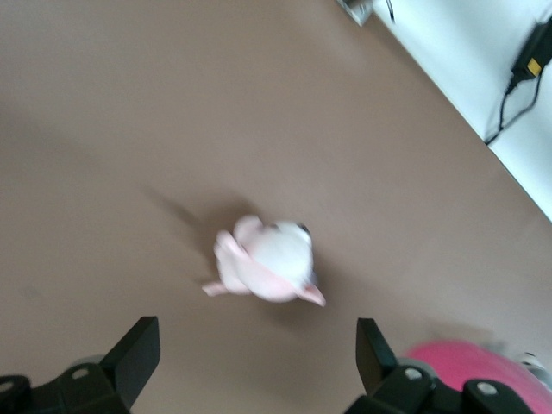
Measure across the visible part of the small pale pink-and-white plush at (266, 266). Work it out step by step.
Actual size ≈ 9.9 cm
Edge pixels: (263, 299), (271, 224)
Apparent size = √((271 - 263)² + (299 - 224)²) = 75 px
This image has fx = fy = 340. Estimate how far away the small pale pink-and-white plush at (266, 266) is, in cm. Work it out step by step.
Distance from the camera = focal length × actual size / apparent size = 340 × 9.9 / 75 = 44.9 cm
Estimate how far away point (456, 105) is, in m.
0.651
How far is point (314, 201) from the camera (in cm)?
59.8
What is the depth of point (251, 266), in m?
0.422
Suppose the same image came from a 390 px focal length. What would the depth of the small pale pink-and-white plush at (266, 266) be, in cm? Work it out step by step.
Distance from the camera = focal length × actual size / apparent size = 390 × 9.9 / 75 = 51.5 cm
